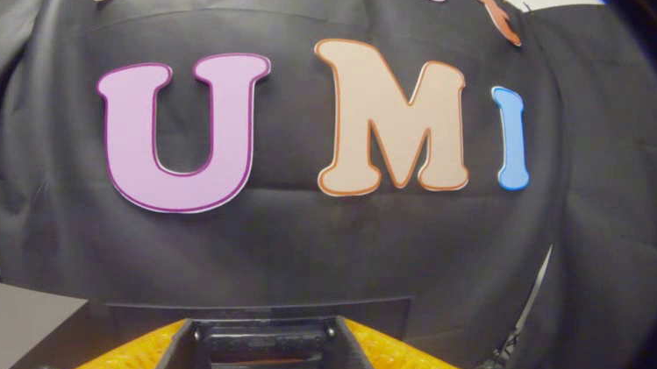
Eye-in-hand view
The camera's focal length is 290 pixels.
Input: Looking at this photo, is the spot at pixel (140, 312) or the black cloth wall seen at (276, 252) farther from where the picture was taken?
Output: the black cloth wall seen at (276, 252)
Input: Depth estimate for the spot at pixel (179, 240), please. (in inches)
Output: approximately 16.3 in
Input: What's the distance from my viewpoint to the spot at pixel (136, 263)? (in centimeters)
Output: approximately 39.8 cm
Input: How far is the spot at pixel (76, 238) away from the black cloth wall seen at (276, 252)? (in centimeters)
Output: approximately 37.8 cm
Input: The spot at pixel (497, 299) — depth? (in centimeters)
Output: approximately 62.1 cm
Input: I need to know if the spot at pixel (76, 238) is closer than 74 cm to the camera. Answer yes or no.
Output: yes
